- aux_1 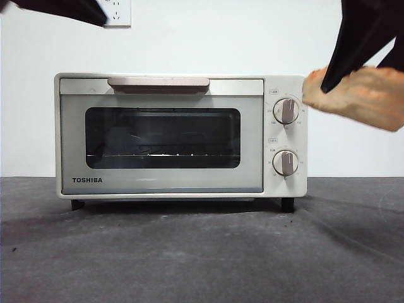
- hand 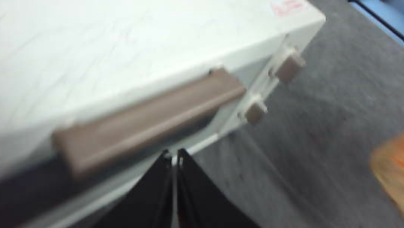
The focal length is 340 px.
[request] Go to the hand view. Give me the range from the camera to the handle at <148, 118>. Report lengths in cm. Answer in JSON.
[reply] {"result_cm": 20.6}
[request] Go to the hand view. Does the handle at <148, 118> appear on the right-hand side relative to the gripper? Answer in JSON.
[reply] {"result": false}
